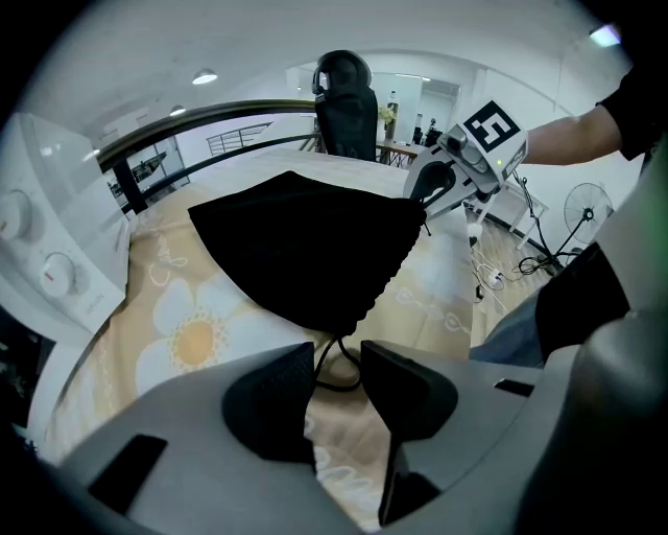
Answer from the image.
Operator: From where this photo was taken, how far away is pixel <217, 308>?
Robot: around 123 millimeters
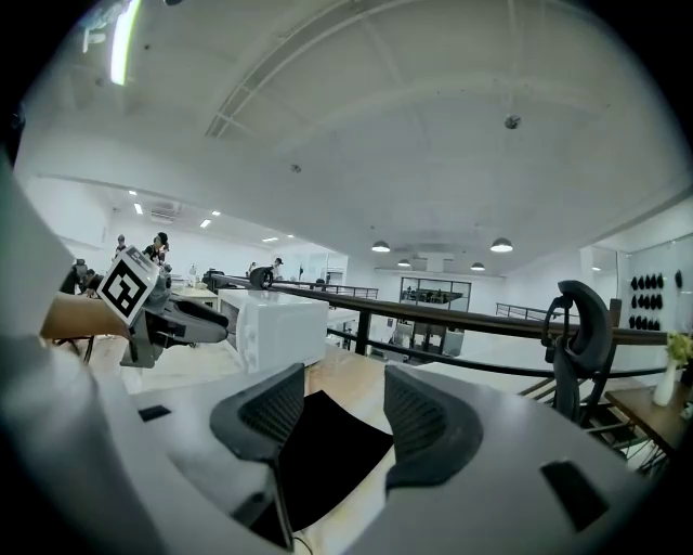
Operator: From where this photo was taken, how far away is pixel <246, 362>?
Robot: around 432 millimeters
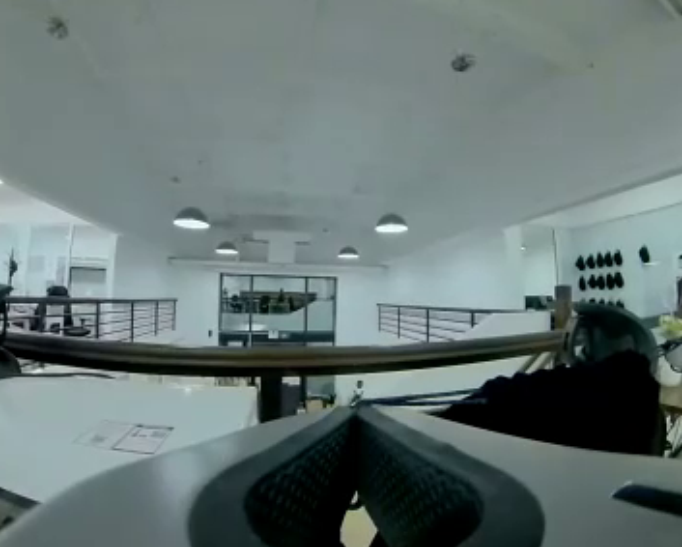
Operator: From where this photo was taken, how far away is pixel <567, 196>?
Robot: around 2591 millimeters
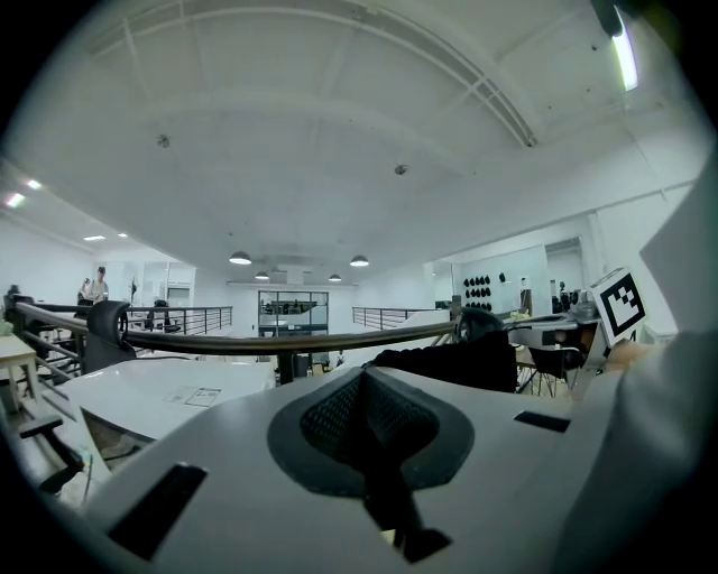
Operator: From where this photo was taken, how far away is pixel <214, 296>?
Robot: around 4609 millimeters
